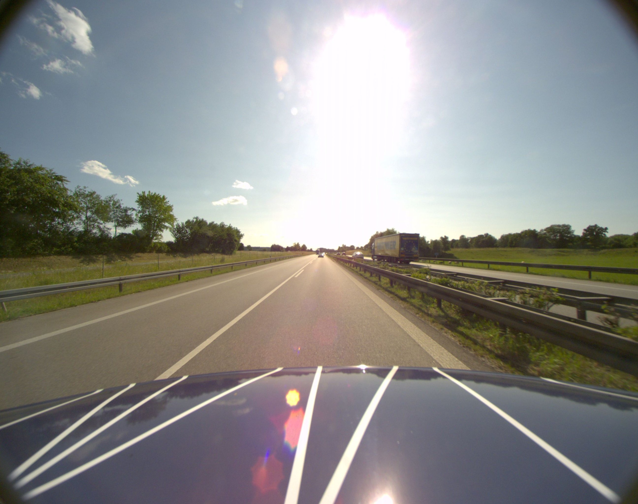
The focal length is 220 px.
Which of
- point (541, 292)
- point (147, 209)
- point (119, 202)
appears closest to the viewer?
point (541, 292)

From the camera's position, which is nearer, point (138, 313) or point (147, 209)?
point (138, 313)

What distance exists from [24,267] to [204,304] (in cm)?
3261

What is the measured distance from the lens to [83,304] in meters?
7.96

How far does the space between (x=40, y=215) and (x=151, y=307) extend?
32.8 metres

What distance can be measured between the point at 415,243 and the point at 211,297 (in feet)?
78.3

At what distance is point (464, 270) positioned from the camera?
20028 mm

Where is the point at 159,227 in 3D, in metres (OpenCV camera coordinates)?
(-32.32, -5.42, 44.95)

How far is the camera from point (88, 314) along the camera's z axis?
699 cm

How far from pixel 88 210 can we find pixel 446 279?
47197mm

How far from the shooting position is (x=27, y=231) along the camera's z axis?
2584 cm

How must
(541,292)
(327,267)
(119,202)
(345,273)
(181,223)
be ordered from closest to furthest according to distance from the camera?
(541,292) → (345,273) → (327,267) → (119,202) → (181,223)

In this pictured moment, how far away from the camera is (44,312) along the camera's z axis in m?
6.81

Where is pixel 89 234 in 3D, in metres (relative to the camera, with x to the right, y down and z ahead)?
(-33.52, -2.91, 32.49)

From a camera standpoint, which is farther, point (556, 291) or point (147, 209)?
point (147, 209)

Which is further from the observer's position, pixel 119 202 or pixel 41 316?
pixel 119 202

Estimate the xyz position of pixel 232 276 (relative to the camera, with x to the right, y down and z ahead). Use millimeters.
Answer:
(-6467, 1660, 16558)

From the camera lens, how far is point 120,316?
6.52 meters

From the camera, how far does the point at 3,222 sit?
2288 centimetres

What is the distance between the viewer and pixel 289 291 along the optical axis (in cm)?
961

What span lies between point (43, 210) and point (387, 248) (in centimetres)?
4349

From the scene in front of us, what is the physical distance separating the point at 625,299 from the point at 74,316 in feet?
59.5

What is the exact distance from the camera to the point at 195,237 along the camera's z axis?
5939 cm
